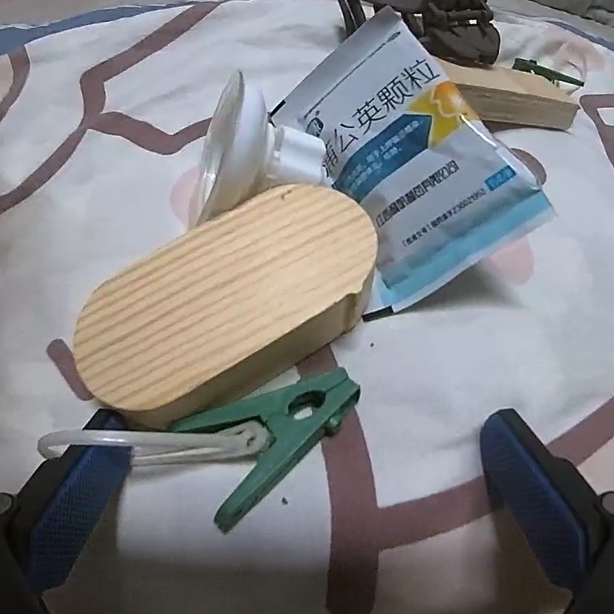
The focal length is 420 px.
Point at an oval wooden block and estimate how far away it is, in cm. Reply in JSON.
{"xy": [227, 297], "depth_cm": 10.7}
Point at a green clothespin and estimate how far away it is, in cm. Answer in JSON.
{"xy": [289, 431], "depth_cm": 10.4}
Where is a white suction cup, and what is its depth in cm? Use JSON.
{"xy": [238, 142], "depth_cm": 11.3}
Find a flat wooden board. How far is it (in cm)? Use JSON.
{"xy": [516, 101], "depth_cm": 16.5}
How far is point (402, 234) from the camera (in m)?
0.124
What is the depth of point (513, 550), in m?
0.088
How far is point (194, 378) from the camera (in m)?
0.097
